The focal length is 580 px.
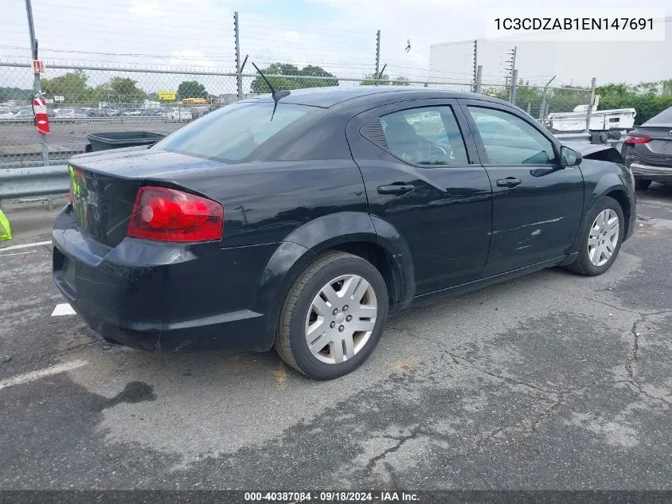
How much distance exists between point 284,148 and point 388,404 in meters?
1.46

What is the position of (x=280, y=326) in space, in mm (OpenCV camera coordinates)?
(-292, 395, 3051)

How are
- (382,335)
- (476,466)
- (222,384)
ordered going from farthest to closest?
(382,335) → (222,384) → (476,466)

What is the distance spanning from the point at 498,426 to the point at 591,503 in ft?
1.91

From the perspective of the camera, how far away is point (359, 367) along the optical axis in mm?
3422

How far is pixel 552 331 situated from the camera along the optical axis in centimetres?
399

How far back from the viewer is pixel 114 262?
8.93ft

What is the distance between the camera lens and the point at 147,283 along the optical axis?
264 cm

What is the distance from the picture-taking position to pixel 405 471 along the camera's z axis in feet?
8.20

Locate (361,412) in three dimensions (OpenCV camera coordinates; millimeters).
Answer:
(128, 820, 2947)

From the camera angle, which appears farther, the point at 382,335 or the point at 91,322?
the point at 382,335

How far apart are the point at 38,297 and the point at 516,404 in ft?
11.7

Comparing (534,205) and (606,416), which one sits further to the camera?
(534,205)

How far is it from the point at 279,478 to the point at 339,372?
91cm

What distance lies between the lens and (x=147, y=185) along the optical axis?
2701 mm

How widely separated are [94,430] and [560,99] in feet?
51.1

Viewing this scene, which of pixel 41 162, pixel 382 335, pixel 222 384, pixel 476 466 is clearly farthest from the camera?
pixel 41 162

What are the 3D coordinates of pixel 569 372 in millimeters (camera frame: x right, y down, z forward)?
(1374, 707, 3399)

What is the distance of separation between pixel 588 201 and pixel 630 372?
5.62 feet

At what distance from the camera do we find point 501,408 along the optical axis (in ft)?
9.86

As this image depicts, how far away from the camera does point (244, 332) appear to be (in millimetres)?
2890

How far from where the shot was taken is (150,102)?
29.4 ft

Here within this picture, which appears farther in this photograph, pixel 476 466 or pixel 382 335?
pixel 382 335
